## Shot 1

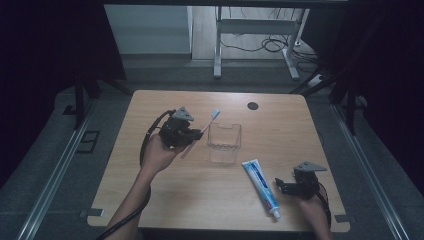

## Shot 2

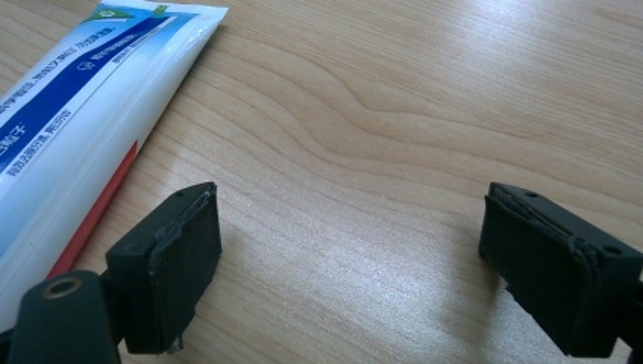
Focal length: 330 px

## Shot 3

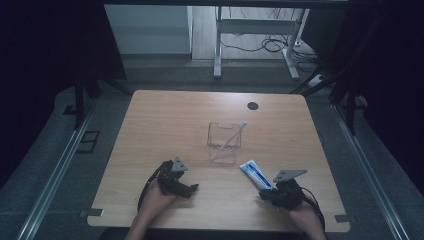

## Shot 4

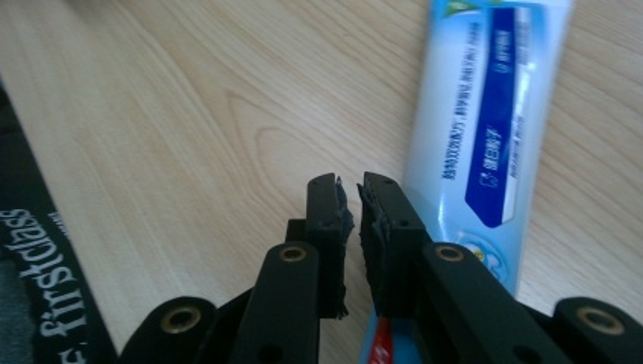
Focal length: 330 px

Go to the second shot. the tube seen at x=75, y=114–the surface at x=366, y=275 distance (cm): 9.9
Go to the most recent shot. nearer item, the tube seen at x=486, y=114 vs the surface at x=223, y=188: tube seen at x=486, y=114
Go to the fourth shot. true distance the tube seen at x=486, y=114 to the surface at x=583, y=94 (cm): 5.7
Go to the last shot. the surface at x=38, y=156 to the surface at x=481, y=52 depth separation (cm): 5.3
